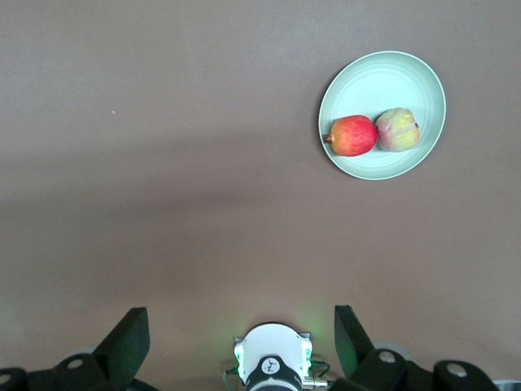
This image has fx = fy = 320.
In the tool frame, the red fruit at (353, 136) is offset from the fingertips by 17 cm to the right, 12 cm up and 37 cm forward.
